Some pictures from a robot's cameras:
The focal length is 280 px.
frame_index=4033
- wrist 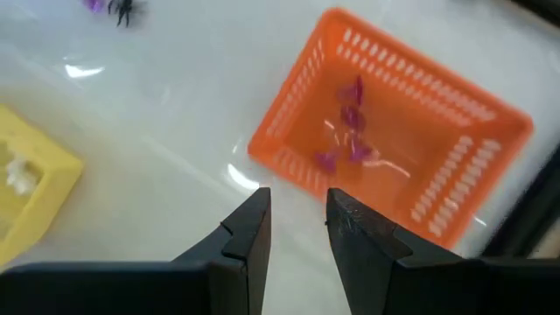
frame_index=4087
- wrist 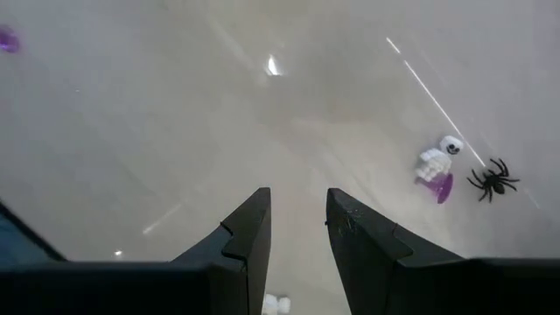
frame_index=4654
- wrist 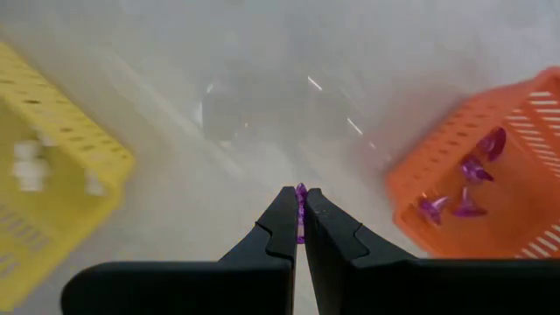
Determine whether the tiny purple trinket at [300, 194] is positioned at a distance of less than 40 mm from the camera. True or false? false
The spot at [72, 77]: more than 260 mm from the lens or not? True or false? false
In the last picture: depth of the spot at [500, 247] 227 mm
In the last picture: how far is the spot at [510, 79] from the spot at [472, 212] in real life 99 mm
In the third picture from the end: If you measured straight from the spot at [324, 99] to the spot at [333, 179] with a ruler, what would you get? 67 mm
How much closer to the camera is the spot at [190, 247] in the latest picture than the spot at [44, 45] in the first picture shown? 35 mm
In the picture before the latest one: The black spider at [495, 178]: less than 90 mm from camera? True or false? false
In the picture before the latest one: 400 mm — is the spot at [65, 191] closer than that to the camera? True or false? true
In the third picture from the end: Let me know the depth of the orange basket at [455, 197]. 202 mm
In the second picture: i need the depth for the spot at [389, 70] 192 mm
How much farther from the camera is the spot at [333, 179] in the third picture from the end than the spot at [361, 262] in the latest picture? 179 mm
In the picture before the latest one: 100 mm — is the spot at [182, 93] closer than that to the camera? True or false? false
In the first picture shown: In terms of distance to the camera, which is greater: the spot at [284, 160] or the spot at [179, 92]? the spot at [179, 92]
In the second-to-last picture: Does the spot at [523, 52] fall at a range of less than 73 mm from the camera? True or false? false
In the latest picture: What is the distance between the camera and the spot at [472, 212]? 217 mm
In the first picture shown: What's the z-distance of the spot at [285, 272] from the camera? 253 mm
